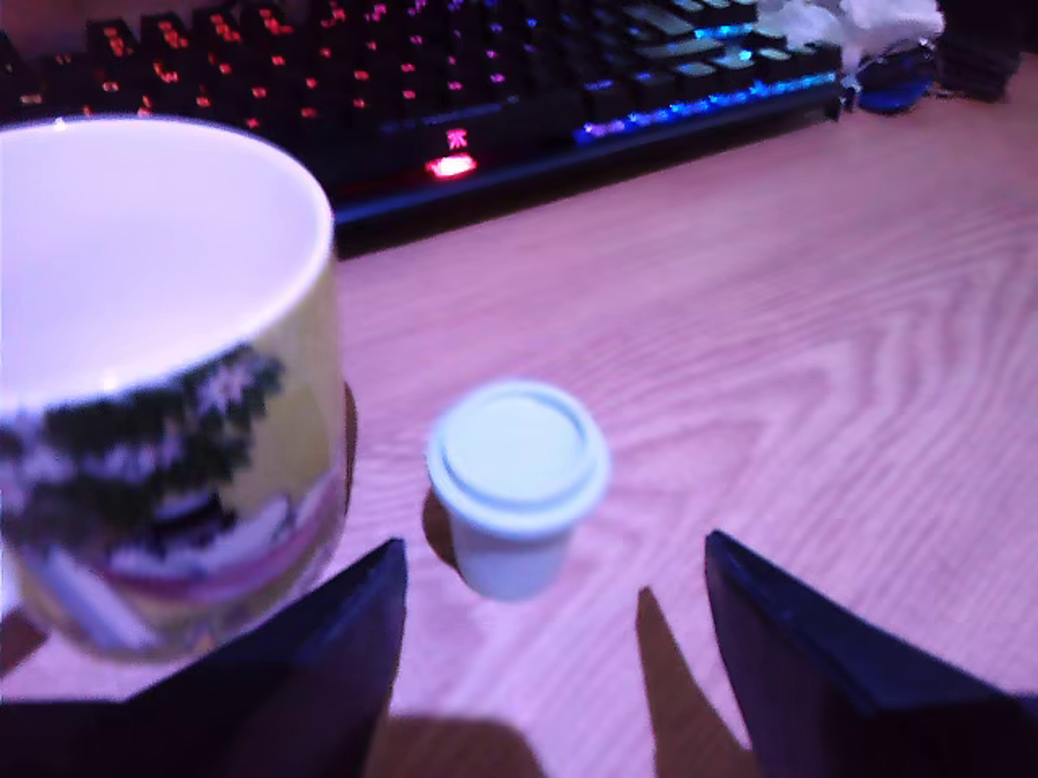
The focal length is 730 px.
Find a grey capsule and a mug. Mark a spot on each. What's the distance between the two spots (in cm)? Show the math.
Grey capsule: at (516, 480), depth ≈ 13.9 cm
Mug: at (164, 391), depth ≈ 9.9 cm
Difference across the image ≈ 5.0 cm
Depth difference = 13.9 - 9.9 = 4.0 cm
Straight-line distance = √(difference across the image² + depth difference²) = √(5.0² + 4.0²) = 6.4 cm
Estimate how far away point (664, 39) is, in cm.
33.1
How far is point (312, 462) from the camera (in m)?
0.14
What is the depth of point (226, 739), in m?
0.07
